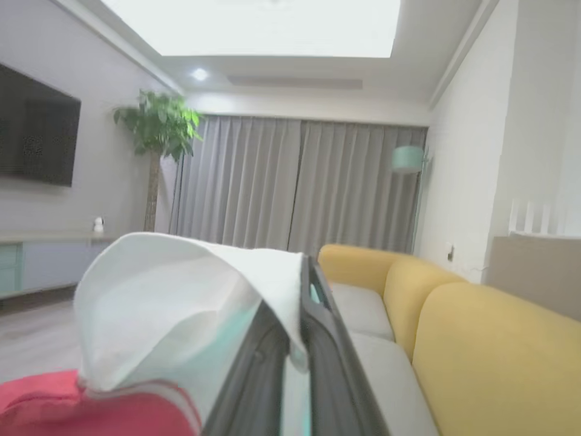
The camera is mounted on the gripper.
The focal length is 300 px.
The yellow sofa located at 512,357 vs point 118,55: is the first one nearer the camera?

Yes

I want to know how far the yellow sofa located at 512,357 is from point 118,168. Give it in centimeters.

344.1

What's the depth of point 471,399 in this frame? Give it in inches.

26.3

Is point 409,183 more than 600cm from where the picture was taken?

No

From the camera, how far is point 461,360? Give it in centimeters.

76.6

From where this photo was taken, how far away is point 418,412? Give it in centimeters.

75.7

